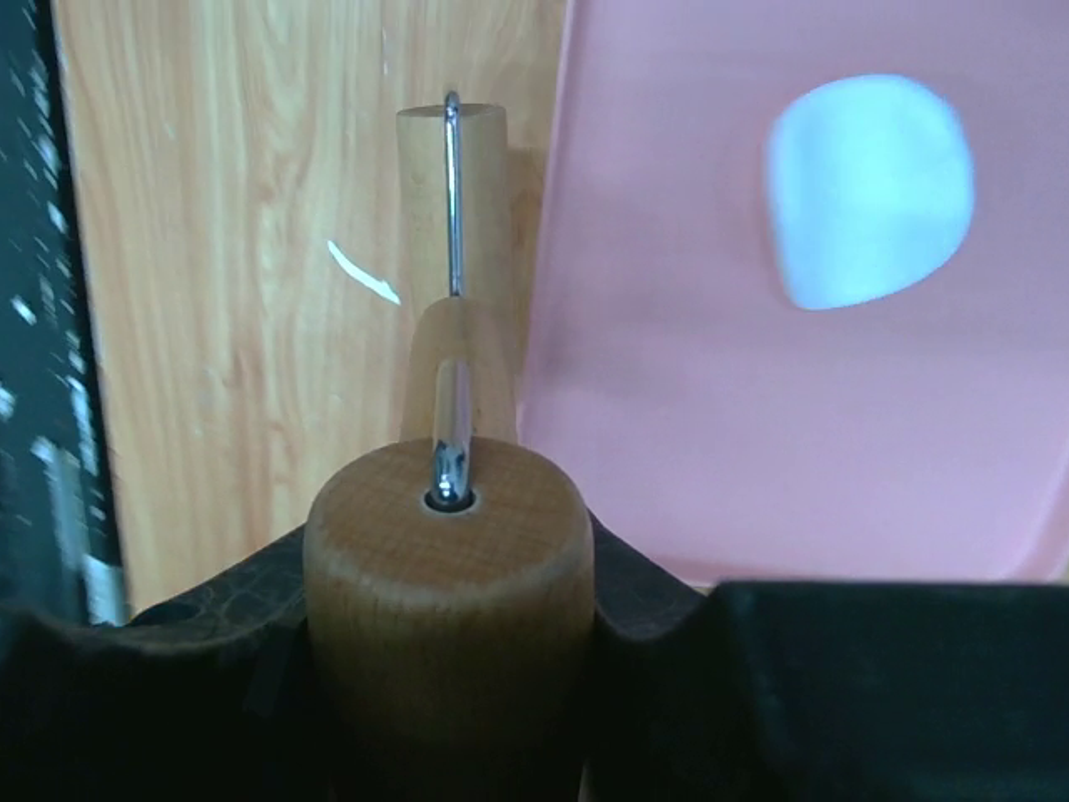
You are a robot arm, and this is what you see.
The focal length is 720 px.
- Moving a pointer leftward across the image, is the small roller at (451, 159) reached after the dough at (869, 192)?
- yes
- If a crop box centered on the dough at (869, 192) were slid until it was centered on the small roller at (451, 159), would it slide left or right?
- left
